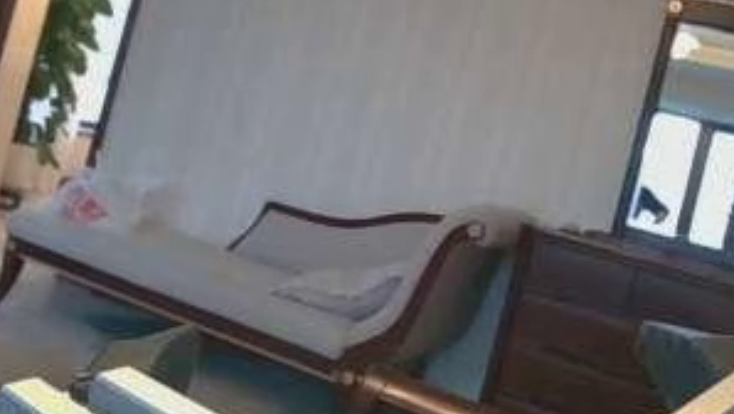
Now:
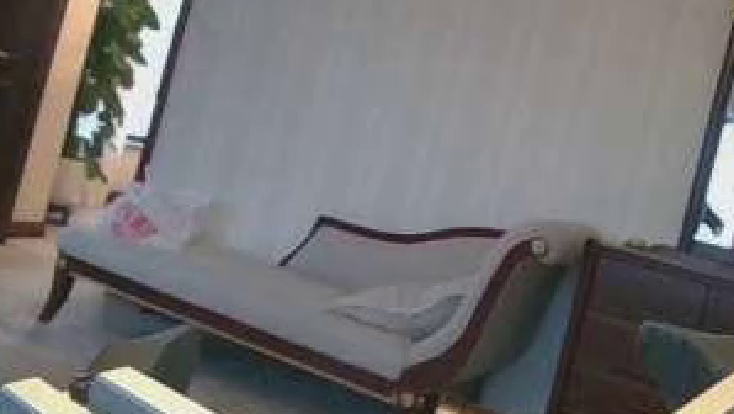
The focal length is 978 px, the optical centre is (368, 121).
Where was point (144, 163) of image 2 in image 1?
[95, 149]
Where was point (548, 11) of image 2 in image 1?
[490, 3]
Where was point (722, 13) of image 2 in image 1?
[656, 8]
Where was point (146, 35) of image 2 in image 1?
[99, 22]
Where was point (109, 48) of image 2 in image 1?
[62, 34]
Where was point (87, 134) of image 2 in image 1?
[39, 120]
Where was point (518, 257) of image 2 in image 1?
[455, 241]
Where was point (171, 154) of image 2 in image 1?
[122, 139]
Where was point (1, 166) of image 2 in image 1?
out of view
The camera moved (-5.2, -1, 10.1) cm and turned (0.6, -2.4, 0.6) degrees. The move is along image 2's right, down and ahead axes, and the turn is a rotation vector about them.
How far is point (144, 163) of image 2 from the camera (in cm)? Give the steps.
Match in image 1: (95, 149)
Lens distortion: small
Without the rotation = (95, 149) rotated by (-0.6, 2.4, -0.6) degrees = (139, 162)
Shift in x = 139 − 144 = -5 px, too small to triangulate
Depth by eye ≈ 455.4 cm
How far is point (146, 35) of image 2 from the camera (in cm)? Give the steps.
Match in image 1: (99, 22)
Lens distortion: small
Without the rotation = (99, 22) rotated by (-0.6, 2.4, -0.6) degrees = (142, 36)
Shift in x = 142 − 146 = -4 px, too small to triangulate
Depth by eye ≈ 565.1 cm
